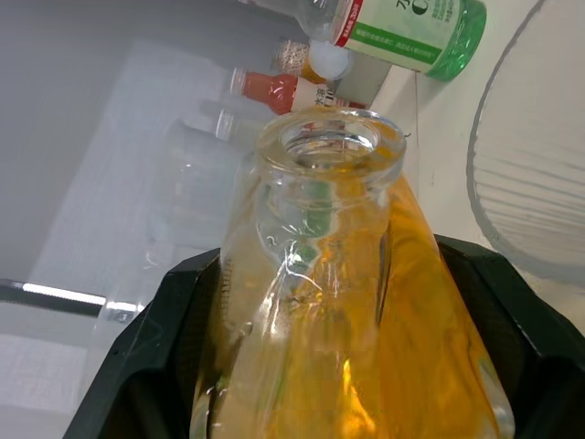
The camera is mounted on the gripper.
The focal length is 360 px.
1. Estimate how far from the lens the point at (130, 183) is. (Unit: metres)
About 0.619 m.
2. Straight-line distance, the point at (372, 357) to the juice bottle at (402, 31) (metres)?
Straight line: 0.266 m.
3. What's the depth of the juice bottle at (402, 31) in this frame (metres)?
Depth: 0.265 m.
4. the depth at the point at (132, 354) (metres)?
I'd estimate 0.062 m.
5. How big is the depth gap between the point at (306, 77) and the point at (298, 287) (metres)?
That's about 0.485 m.
